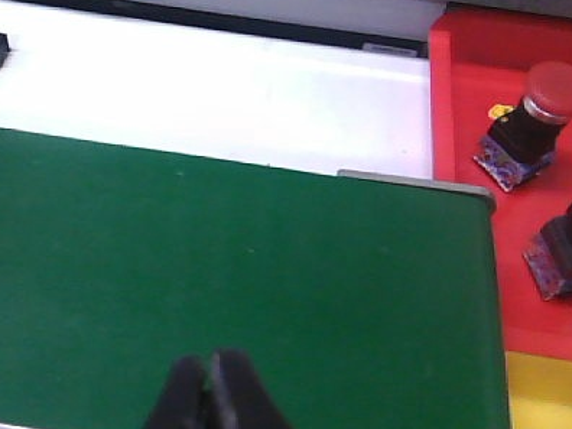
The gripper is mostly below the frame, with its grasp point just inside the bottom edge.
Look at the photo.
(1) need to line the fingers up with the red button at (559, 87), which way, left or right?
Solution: The lateral correction needed for the red button at (559, 87) is to the right.
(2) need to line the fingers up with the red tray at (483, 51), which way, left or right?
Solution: The lateral correction needed for the red tray at (483, 51) is to the right.
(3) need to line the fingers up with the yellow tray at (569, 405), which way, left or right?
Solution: The lateral correction needed for the yellow tray at (569, 405) is to the right.
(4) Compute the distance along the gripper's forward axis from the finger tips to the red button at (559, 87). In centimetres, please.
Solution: The red button at (559, 87) lies ahead of the gripper tips, along the gripper axis, by 29.2 centimetres.
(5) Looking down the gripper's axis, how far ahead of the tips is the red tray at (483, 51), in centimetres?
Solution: Projected onto the approach axis, the distance from the fingertips to the red tray at (483, 51) comes to 40.5 centimetres.
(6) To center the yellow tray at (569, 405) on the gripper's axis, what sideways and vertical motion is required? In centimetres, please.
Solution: In the gripper frame, pointing the fingers straight at the yellow tray at (569, 405) calls for a shift of 18.0 centimetres to the right and 14.6 centimetres down.
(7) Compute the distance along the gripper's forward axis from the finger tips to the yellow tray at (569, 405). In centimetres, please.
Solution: Along where the gripper points, the separation between its tips and the yellow tray at (569, 405) is 20.9 centimetres.
